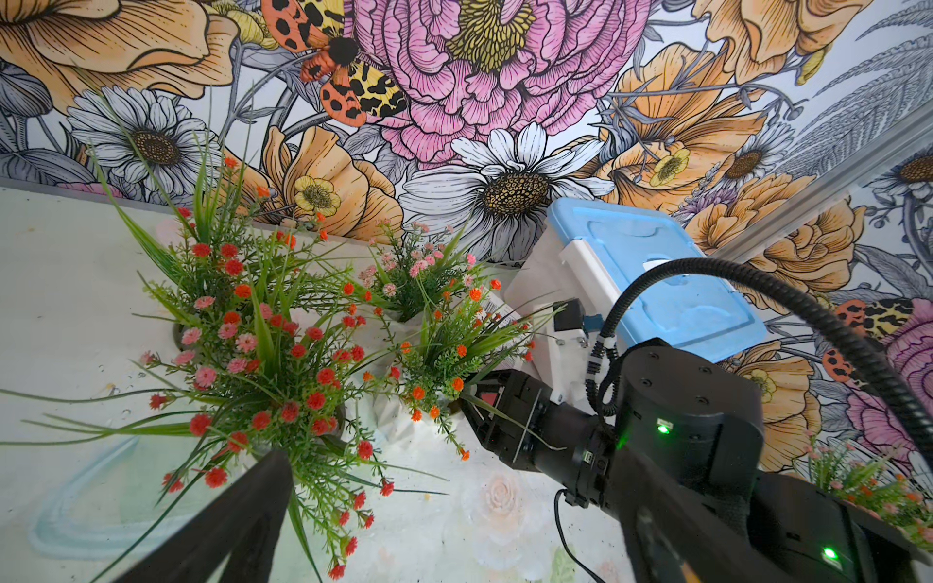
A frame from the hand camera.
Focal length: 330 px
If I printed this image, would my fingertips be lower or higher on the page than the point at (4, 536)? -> higher
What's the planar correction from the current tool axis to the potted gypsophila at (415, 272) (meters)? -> left 0.034 metres and down 0.026 metres
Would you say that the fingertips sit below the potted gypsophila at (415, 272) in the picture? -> yes
